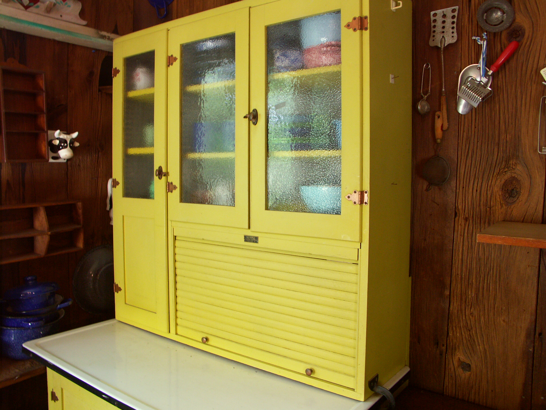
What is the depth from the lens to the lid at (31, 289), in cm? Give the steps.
Opposite edges: (3, 297), (57, 284)
Real size across the line of sight ≈ 19.9 cm
Size in pixels = sqrt((57 - 3)^2 + (297 - 284)^2) = 56 px
Focal length ≈ 440 px
Distance = focal length * real size / size in pixels = 440 * 19.9 / 56 = 156.4 cm
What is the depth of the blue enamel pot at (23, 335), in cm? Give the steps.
Opposite edges: (0, 352), (63, 309)
Real size across the line of sight ≈ 27.5 cm
Size in pixels = sqrt((63 - 0)^2 + (352 - 309)^2) = 76 px
Distance = focal length * real size / size in pixels = 440 * 27.5 / 76 = 159.2 cm
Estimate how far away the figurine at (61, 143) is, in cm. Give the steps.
Opposite edges: (58, 129), (58, 162)
Real size across the line of sight ≈ 12.6 cm
Size in pixels = 162 - 129 = 33 px
Distance = focal length * real size / size in pixels = 440 * 12.6 / 33 = 168.0 cm
